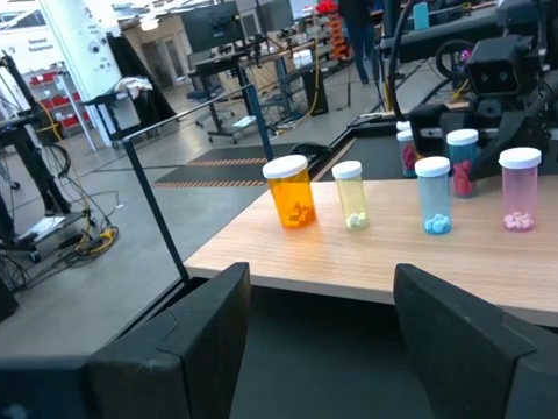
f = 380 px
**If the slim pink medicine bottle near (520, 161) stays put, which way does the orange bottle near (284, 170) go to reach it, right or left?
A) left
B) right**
B) right

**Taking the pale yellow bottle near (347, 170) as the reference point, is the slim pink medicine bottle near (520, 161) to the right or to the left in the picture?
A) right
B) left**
A) right

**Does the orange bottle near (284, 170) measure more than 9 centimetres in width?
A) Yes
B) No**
B) No

